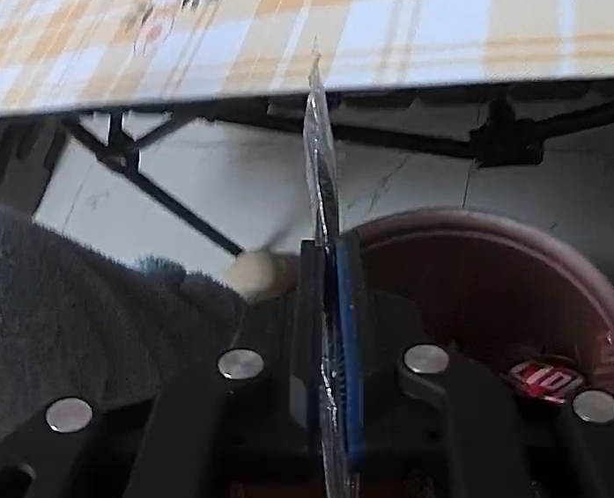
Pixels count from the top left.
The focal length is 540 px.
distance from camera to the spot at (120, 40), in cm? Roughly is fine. 27
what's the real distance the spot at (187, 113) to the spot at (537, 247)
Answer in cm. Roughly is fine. 20
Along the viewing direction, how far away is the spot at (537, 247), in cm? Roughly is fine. 28
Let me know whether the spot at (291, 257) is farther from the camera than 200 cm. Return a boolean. false
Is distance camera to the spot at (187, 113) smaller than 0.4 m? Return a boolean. true
